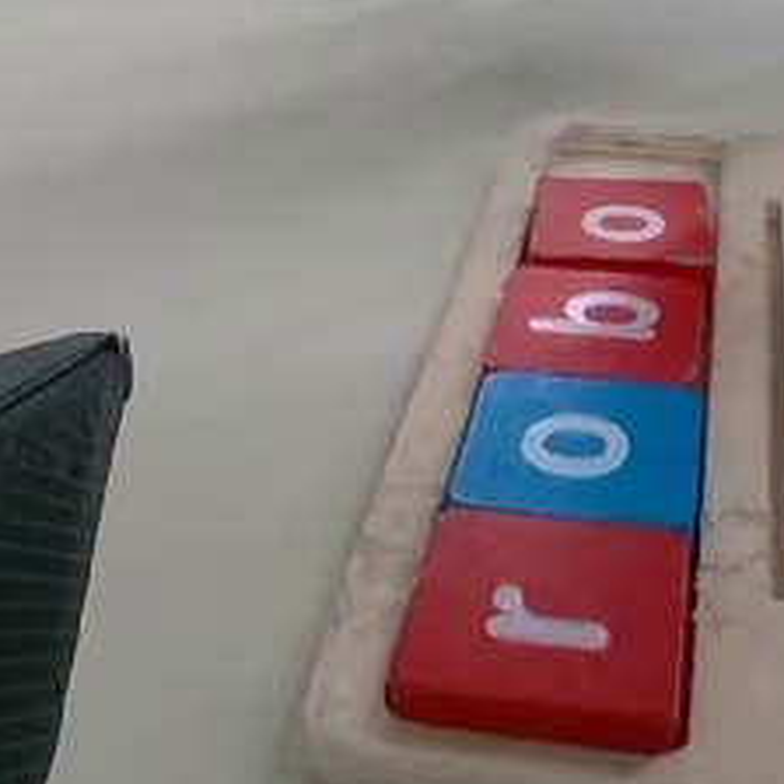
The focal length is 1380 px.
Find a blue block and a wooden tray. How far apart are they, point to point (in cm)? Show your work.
Blue block: pixel (554, 446), depth ≈ 18.7 cm
Wooden tray: pixel (764, 771), depth ≈ 14.4 cm
Offset across the image ≈ 3.6 cm
Depth offset = 18.7 − 14.4 = 4.3 cm
Total distance = √(offset across the image² + depth offset²) = √(3.6² + 4.3²) = 5.6 cm
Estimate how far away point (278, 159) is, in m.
0.294
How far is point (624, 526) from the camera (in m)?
0.172
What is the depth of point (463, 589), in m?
0.162
